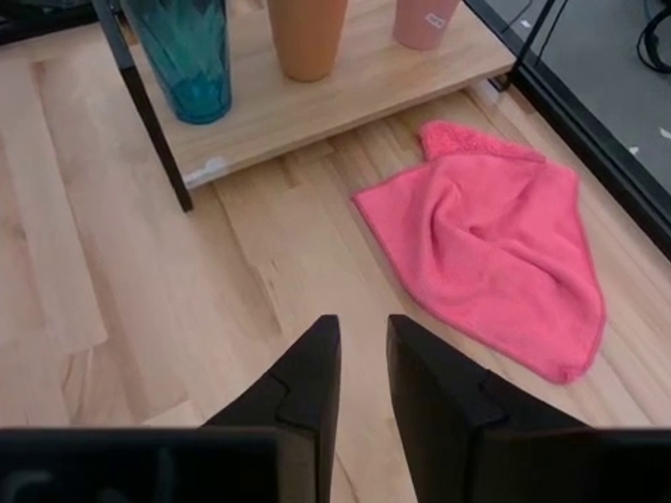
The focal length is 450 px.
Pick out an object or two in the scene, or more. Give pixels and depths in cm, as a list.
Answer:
- pink cloth (496, 252): 43.3 cm
- shelf (344, 97): 48.0 cm

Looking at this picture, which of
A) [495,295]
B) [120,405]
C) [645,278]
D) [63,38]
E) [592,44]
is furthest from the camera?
[592,44]

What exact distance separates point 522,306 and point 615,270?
0.12 meters

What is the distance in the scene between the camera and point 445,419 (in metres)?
0.07

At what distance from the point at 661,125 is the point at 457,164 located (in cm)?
176.6

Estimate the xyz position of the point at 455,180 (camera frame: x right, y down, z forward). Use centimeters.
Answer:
(12.4, -7.3, 47.3)

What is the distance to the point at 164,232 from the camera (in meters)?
0.44

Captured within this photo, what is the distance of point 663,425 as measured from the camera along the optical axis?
0.41m

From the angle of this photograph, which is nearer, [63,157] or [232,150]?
[232,150]

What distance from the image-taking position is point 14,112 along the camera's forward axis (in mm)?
498

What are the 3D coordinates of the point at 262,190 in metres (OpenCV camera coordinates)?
(-0.077, -0.063, 0.474)

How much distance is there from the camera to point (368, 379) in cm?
39.3

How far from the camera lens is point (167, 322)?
1.320ft

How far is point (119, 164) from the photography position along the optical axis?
47.7cm

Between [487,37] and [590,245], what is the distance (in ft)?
0.89

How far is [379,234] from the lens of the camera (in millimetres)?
455

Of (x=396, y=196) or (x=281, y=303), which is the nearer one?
(x=281, y=303)

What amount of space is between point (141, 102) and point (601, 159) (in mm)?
469
